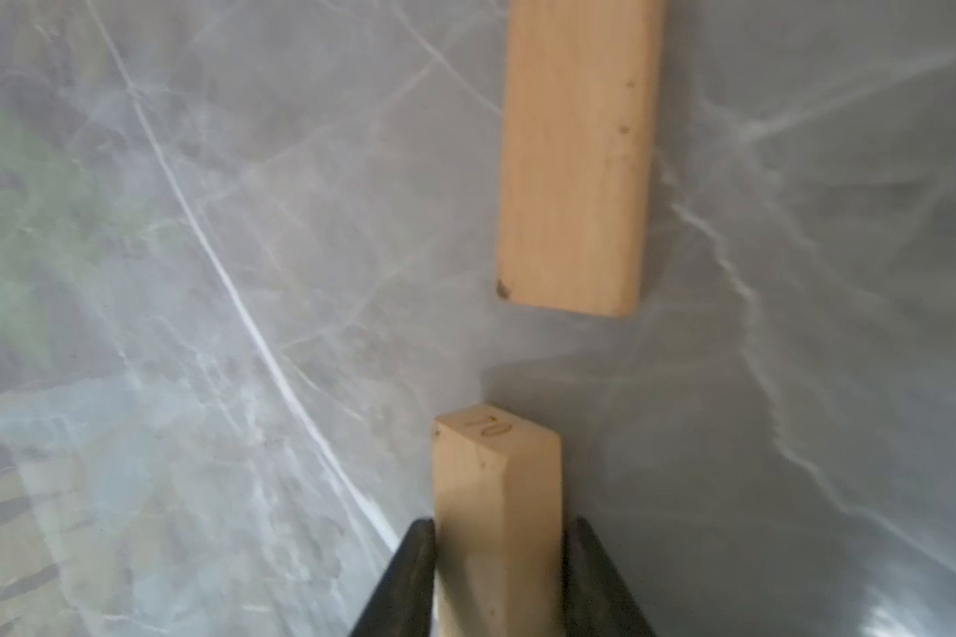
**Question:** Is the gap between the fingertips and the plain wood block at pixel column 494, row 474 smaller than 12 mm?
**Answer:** nope

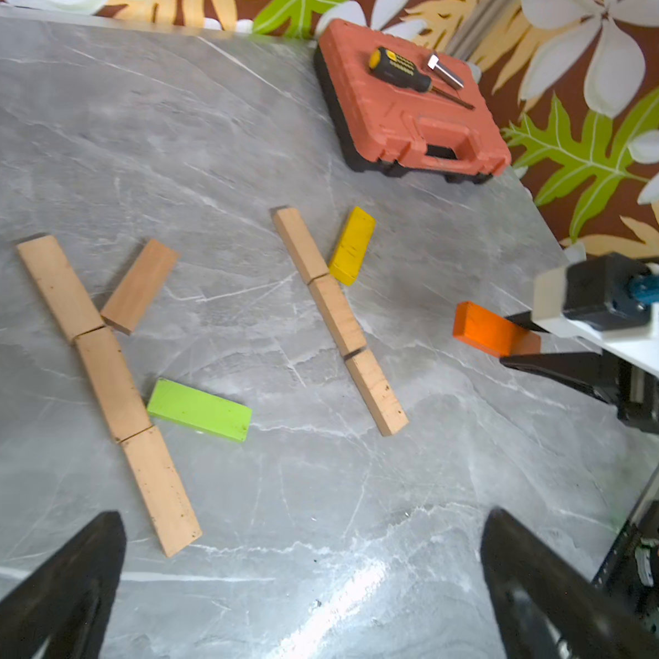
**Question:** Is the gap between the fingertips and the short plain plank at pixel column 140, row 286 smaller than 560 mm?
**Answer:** yep

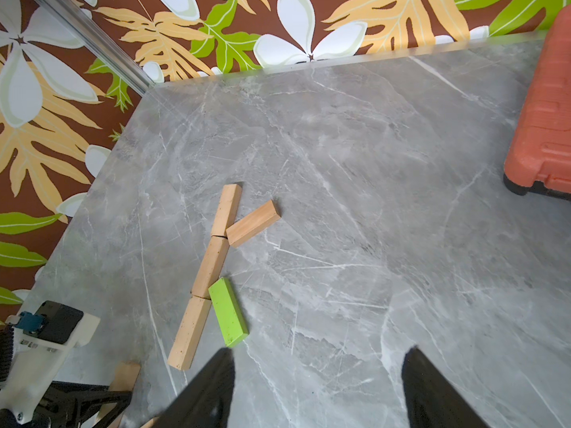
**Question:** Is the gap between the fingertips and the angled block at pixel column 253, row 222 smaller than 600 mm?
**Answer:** yep

